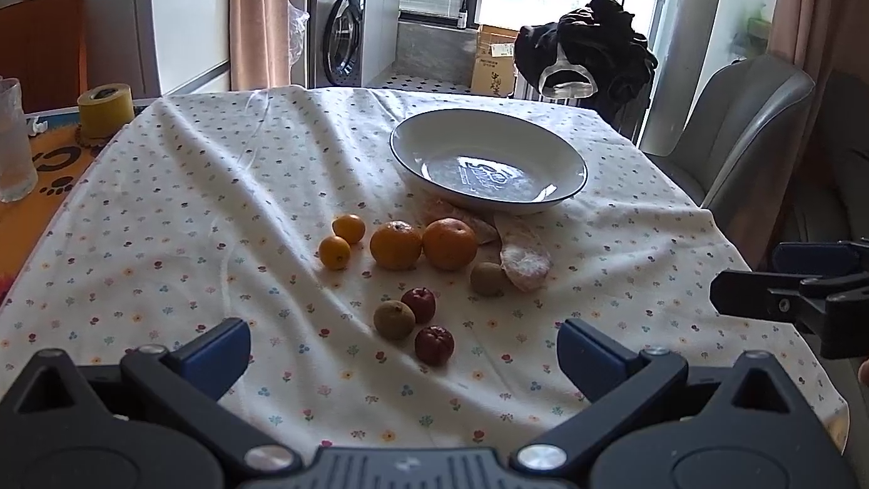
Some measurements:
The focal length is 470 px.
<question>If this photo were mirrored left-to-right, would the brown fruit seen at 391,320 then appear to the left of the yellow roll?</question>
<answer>Yes</answer>
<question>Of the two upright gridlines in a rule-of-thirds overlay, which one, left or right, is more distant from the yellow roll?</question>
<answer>Right</answer>
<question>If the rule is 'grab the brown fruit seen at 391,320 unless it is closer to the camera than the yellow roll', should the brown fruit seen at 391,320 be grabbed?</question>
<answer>No</answer>
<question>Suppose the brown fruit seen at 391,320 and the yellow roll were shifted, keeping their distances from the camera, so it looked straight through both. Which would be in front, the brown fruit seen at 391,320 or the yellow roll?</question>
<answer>The brown fruit</answer>
